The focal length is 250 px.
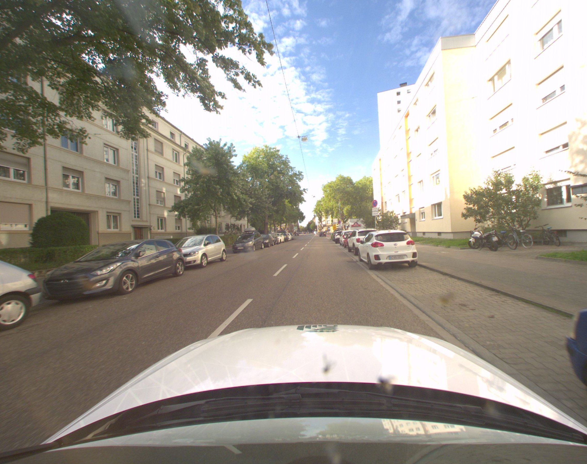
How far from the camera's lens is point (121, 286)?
6.90m

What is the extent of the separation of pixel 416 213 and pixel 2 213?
107 ft

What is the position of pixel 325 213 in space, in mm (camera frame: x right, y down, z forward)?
(10091, -5344, 74864)

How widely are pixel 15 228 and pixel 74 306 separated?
16486 millimetres

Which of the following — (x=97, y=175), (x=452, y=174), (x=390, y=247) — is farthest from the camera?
(x=97, y=175)

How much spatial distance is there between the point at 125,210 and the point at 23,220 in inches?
325

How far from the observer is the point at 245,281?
7.72 meters

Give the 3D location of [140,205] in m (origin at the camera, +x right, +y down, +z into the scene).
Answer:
(-16.10, -2.73, 28.06)

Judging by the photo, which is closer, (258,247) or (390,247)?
(390,247)

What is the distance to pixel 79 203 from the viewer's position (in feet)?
68.5

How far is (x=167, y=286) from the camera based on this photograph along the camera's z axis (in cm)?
733

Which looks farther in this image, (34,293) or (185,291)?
(185,291)

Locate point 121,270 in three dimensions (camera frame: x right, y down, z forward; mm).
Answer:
(-4432, 980, 6927)

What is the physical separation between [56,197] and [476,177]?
30777mm

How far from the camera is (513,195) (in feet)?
42.3

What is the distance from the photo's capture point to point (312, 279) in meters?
7.85

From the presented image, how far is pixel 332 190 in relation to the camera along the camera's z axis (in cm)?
7115

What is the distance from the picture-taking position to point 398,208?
34.4m

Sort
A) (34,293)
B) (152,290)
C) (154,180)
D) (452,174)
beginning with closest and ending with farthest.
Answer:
(34,293)
(152,290)
(452,174)
(154,180)

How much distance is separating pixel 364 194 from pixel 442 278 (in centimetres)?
7205

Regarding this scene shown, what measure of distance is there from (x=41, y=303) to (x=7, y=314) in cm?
72

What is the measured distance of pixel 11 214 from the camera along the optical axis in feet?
55.0

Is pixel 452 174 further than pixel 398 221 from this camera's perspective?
No
